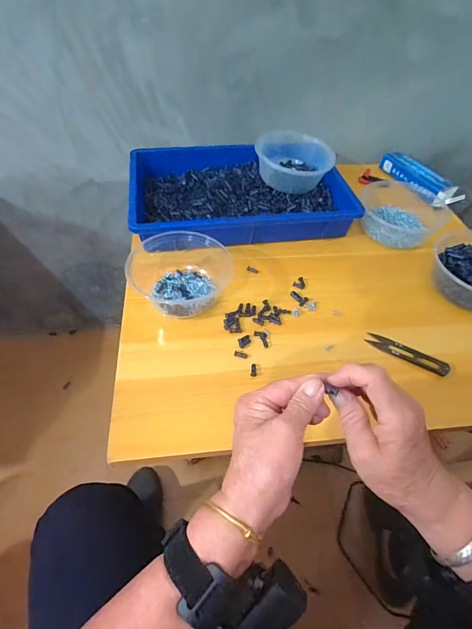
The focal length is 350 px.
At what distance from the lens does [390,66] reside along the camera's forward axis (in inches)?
24.67

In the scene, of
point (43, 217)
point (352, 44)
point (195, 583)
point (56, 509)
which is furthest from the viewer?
point (43, 217)

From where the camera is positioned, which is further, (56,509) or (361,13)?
(361,13)

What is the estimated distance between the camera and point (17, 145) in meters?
0.70

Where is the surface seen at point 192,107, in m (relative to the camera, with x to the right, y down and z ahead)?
(-0.082, -0.391, 0.669)

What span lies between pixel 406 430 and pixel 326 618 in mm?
659

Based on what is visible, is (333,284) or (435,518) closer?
(435,518)

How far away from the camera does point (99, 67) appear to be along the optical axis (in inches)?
24.22

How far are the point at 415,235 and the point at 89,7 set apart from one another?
25.01 inches

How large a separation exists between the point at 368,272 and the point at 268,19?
449 millimetres

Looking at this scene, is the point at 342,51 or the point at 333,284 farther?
the point at 342,51

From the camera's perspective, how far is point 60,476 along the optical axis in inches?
31.78

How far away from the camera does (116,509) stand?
435 millimetres

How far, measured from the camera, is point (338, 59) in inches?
24.74

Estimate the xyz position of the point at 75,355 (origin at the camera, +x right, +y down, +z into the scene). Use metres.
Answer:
(-0.499, 0.126, 1.099)

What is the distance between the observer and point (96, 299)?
0.97 meters

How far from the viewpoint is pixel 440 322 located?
49.4 cm

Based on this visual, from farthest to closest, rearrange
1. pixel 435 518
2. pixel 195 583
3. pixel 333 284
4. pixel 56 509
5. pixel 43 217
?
1. pixel 43 217
2. pixel 333 284
3. pixel 56 509
4. pixel 435 518
5. pixel 195 583

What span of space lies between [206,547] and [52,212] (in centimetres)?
80.6

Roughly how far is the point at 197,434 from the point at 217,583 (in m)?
0.17

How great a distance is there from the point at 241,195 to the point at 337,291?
0.26 metres

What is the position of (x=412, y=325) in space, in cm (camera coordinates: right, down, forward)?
(24.8, 1.5, 49.7)

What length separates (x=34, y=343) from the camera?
1.09 metres
